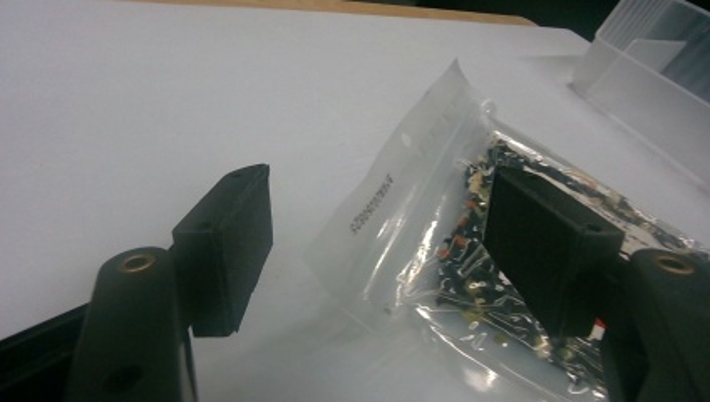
depth from camera for pixel x=109, y=290
Measure in cm. Roughly is fine.
6 cm
is pixel x=419, y=59 behind pixel x=52, y=216 depth-wise
yep
What's the z-distance of pixel x=278, y=384 from the camera? Measure in cm. Roughly is fine.
12 cm
camera to pixel x=144, y=220 distance pls
Measure in cm. Roughly is fine.
14 cm
